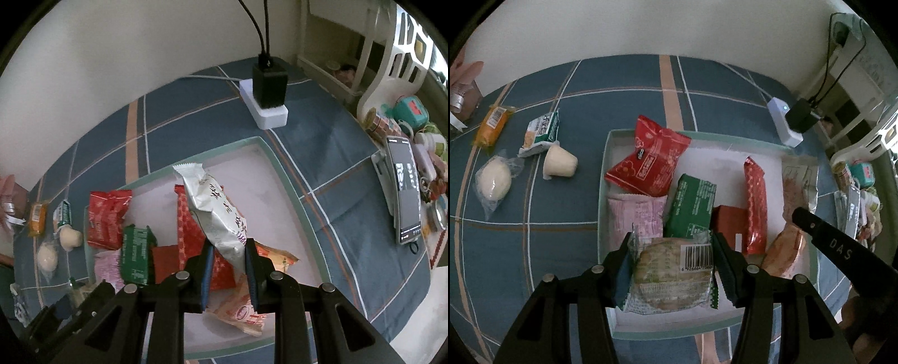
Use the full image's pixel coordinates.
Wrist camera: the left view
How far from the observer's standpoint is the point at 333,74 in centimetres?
35.9

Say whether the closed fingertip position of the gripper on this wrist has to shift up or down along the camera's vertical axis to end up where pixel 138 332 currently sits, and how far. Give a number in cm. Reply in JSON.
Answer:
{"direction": "down", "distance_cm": 2.0}

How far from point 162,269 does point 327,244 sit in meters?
0.192

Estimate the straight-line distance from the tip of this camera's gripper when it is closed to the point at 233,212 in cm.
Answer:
3.0

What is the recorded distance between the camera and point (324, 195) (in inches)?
7.89

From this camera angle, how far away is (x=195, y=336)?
15.5 cm

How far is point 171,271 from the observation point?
164 millimetres

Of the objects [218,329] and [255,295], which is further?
[218,329]

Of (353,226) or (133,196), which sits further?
(133,196)

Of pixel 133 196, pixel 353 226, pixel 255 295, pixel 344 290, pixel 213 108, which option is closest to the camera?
pixel 255 295

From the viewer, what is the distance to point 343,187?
0.657 ft

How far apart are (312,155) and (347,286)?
0.188 m

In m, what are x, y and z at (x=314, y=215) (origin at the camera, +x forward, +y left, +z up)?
(0.193, -0.108, -0.023)

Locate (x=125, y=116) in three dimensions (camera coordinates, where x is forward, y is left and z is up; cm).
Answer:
(32.5, 24.2, 19.3)

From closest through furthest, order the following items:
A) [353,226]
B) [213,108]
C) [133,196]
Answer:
[353,226] → [133,196] → [213,108]

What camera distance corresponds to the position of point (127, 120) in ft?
1.032

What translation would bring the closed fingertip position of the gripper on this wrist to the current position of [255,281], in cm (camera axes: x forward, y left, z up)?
(-5.4, -1.2, -0.4)

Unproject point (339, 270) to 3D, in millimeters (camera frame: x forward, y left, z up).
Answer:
(163, -138, -89)

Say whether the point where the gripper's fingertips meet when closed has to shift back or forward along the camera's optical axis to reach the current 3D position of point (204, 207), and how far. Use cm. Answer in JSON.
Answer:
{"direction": "back", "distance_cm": 3.5}

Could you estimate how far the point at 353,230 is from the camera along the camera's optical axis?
178 mm

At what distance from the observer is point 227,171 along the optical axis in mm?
229

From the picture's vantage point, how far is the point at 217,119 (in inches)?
10.76

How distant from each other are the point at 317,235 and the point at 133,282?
227mm

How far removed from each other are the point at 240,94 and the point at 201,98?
7.8cm

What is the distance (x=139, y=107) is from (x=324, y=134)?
0.390 metres

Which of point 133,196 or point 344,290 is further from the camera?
point 133,196

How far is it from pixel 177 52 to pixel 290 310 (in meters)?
0.472
